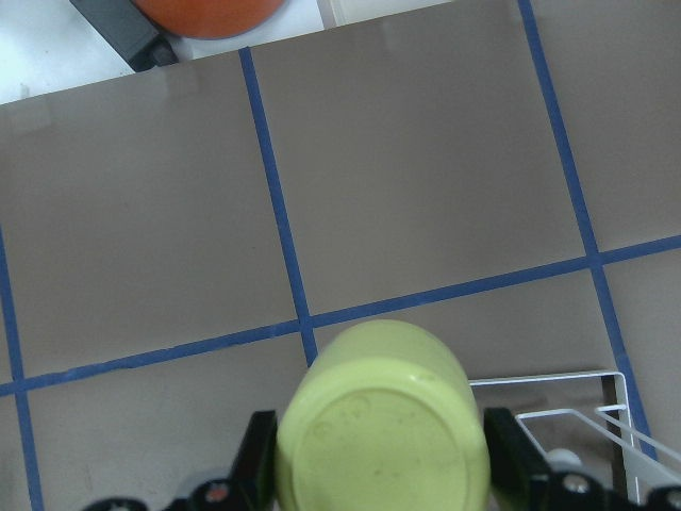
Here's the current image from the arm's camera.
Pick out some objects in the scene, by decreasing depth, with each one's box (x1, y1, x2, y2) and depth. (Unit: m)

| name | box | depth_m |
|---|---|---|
| black plastic part | [70, 0, 178, 71] | 0.466 |
| white wire rack | [470, 372, 681, 504] | 0.367 |

